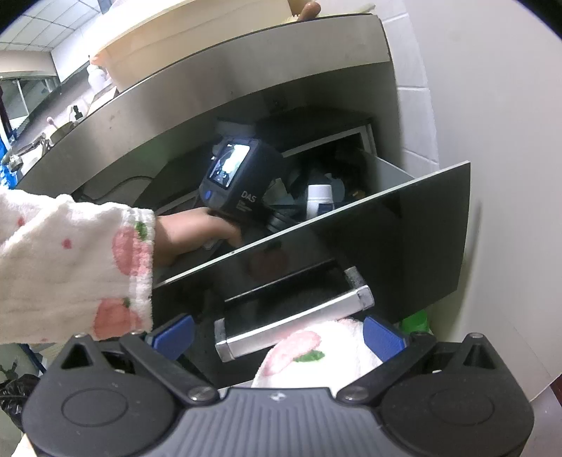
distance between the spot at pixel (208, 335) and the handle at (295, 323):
10 centimetres
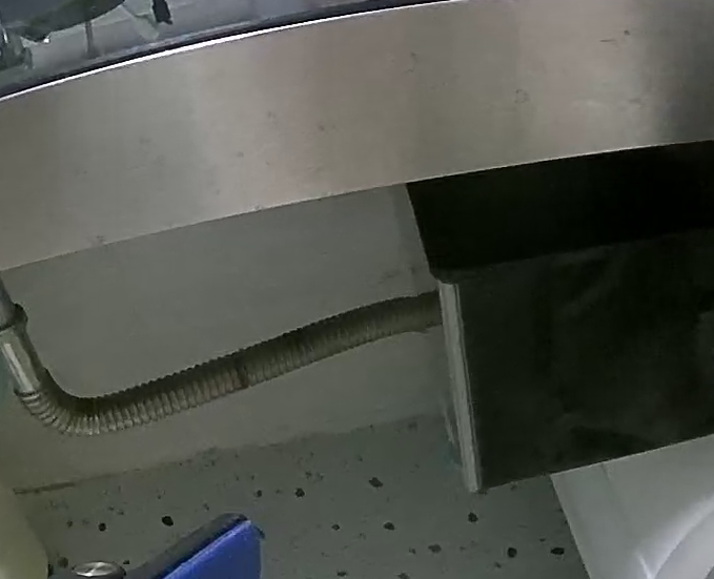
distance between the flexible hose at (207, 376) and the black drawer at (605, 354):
40 centimetres
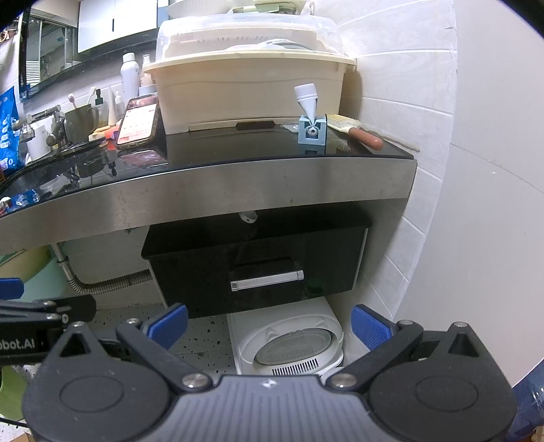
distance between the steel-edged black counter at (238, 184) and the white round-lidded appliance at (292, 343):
49 centimetres
